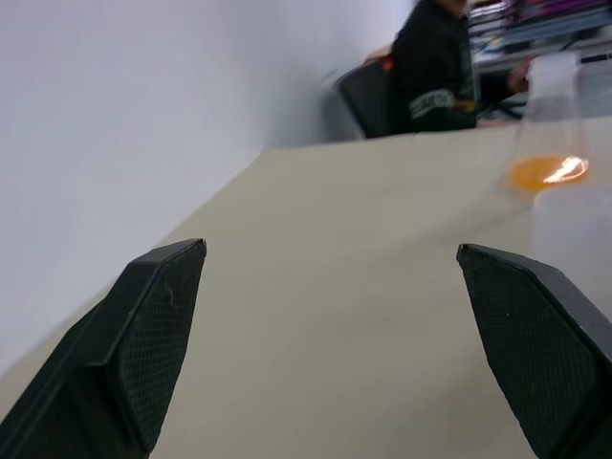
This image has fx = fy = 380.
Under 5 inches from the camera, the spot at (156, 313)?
Yes

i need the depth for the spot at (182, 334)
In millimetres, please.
81 millimetres

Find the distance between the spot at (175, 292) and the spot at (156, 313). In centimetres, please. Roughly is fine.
1 centimetre

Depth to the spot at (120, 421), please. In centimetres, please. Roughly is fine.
6 centimetres

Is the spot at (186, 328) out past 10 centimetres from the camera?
No

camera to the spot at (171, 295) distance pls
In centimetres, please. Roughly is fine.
8 centimetres

